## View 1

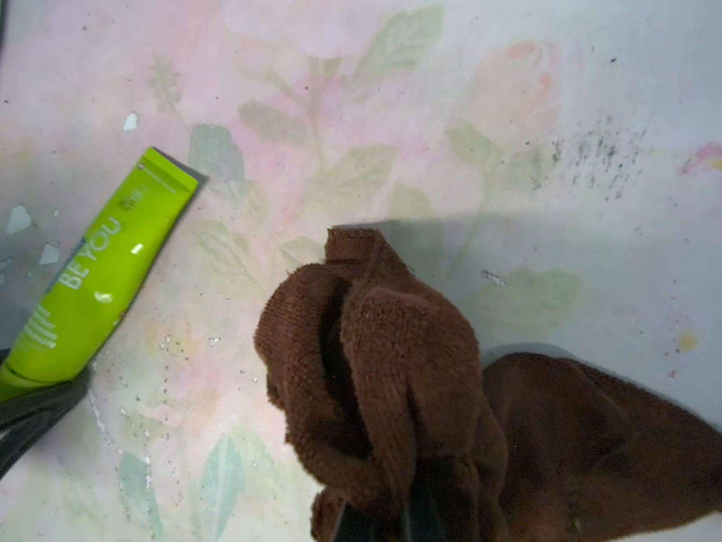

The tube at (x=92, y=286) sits 6.8 inches from the camera.
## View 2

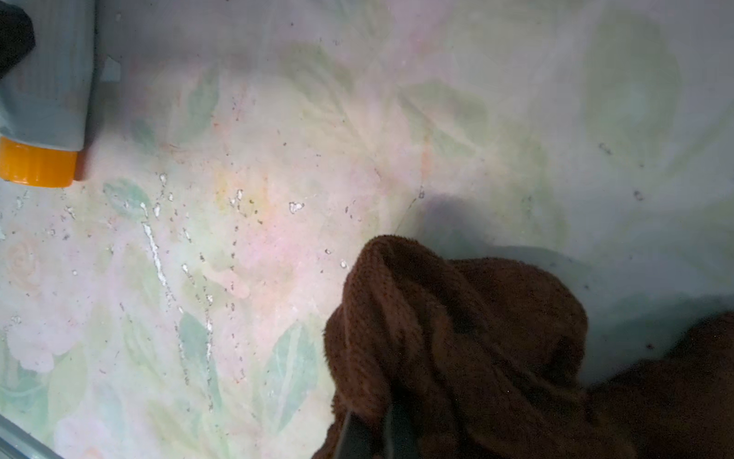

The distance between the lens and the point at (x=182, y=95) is 6.0 inches.
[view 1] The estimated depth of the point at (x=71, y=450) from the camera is 7.5 inches.
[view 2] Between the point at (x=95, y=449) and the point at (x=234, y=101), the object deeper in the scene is the point at (x=95, y=449).
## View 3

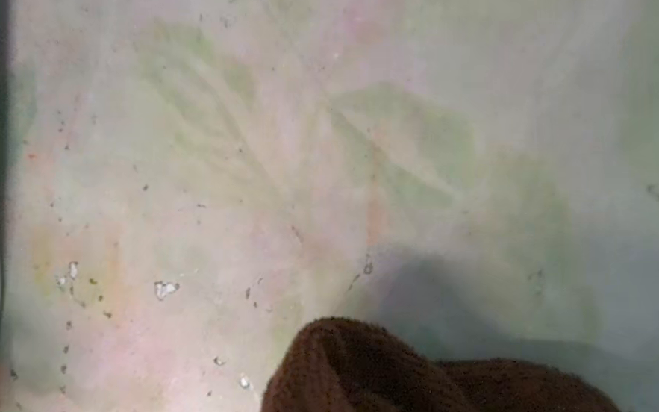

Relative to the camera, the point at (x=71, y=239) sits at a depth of 5.6 inches.
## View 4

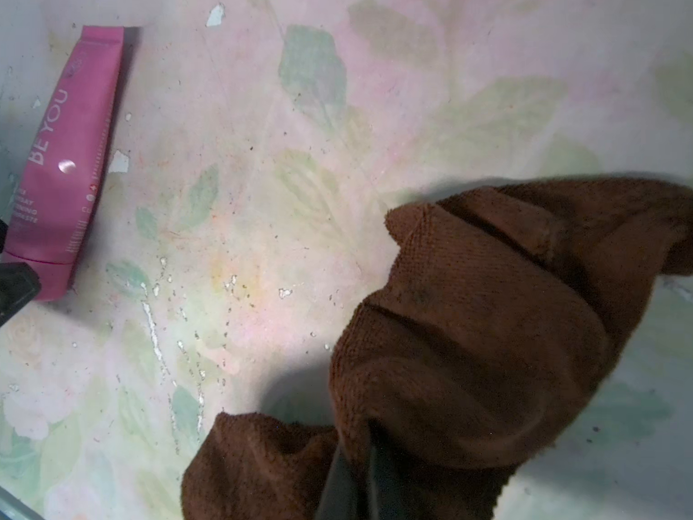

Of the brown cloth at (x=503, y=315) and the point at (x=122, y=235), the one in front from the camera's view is the brown cloth at (x=503, y=315).
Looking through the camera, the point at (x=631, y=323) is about 3.8 inches away.
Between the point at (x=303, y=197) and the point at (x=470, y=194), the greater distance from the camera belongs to the point at (x=303, y=197).
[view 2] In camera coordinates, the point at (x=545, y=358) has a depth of 3.8 inches.
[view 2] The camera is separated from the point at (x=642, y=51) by 3.7 inches.
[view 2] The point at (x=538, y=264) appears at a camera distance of 4.3 inches.
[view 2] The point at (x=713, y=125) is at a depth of 3.6 inches.
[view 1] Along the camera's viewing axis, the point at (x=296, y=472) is 6.2 inches out.
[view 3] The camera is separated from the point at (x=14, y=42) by 6.0 inches.
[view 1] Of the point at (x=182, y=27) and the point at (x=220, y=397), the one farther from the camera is the point at (x=182, y=27).
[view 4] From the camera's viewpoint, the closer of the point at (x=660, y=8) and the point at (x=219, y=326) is the point at (x=660, y=8).
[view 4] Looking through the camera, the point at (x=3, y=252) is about 7.0 inches away.
